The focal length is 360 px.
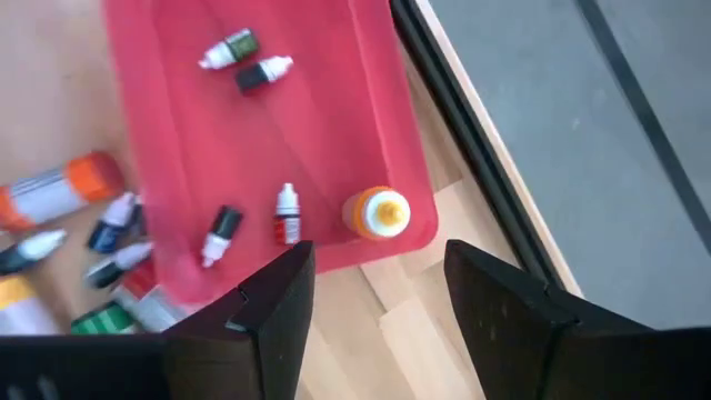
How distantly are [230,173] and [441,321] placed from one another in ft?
0.727

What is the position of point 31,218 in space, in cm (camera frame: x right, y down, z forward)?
(-22.5, 1.2, 25.0)

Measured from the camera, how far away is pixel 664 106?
1.419 metres

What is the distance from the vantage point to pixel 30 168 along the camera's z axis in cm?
27.6

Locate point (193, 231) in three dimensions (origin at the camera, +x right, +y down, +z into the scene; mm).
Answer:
(-129, 25, 291)

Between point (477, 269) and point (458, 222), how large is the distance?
9.62 inches

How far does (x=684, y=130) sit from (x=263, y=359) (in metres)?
1.937

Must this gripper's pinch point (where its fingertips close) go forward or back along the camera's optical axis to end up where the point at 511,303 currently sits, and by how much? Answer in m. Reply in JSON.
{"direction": "back", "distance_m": 0.035}

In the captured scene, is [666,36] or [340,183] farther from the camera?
[666,36]

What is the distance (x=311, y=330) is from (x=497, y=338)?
24.4cm

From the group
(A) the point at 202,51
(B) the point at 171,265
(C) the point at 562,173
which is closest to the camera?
(B) the point at 171,265

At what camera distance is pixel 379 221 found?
216 millimetres

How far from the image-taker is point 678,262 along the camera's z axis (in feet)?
4.516

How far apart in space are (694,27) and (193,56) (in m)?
2.002

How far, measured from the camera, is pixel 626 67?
4.590ft

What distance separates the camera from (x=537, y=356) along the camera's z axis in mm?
66

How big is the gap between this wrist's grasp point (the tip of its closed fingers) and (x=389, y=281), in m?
0.211

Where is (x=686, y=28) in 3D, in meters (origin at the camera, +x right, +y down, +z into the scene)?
(1.348, -0.698, 1.456)

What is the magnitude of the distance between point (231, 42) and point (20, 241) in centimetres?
22.1

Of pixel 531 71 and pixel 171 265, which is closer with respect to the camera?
pixel 171 265

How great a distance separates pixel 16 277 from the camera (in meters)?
0.255

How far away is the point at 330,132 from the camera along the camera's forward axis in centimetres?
31.2

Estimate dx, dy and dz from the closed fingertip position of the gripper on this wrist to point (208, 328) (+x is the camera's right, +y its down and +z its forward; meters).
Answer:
(-0.034, 0.002, -0.051)

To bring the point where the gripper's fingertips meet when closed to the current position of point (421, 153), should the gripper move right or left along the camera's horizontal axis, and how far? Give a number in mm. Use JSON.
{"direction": "right", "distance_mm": 48}

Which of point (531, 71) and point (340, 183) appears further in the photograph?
point (531, 71)

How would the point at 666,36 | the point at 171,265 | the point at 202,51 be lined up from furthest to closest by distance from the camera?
the point at 666,36, the point at 202,51, the point at 171,265

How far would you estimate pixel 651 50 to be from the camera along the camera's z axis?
4.665 feet
